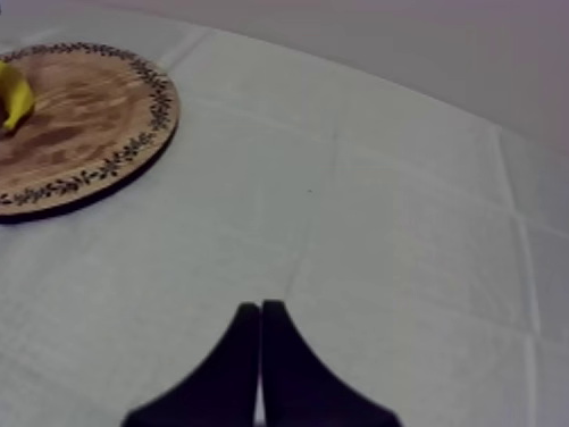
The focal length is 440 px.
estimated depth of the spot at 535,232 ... 440 mm
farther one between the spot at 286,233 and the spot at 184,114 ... the spot at 184,114
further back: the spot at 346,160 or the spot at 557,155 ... the spot at 557,155
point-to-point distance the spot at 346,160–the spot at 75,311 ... 296 mm
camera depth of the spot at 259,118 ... 463 mm
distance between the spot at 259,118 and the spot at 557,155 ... 467 mm
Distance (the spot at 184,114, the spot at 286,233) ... 177 mm
